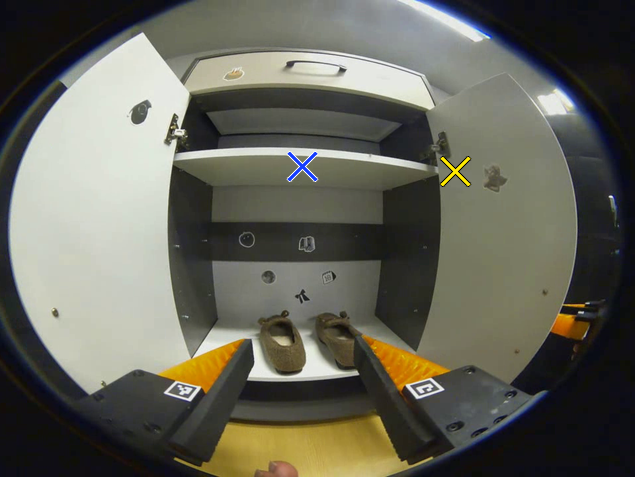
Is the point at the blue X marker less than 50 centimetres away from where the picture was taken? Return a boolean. True
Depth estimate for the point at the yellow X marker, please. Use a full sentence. The point at the yellow X marker is at a depth of 31.1 centimetres.
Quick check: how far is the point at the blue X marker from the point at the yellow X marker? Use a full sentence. Measured in 3D, the distance from the point at the blue X marker to the point at the yellow X marker is 29.8 centimetres.
